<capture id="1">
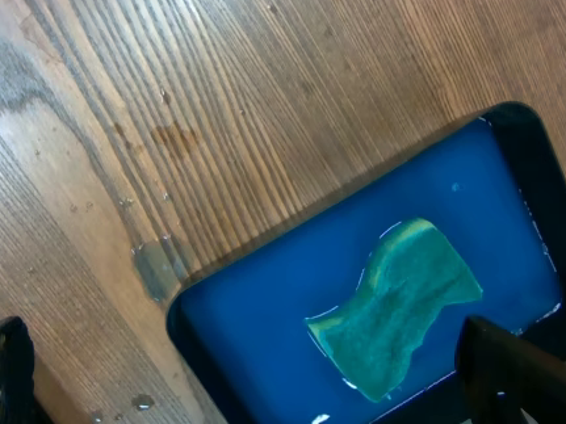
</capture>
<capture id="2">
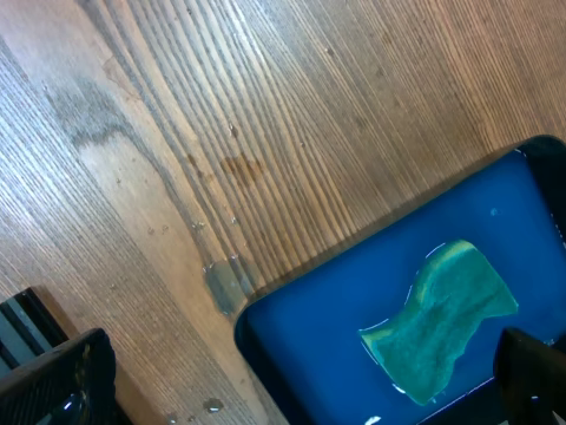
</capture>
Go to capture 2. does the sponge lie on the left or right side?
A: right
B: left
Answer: A
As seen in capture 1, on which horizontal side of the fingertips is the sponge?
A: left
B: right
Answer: B
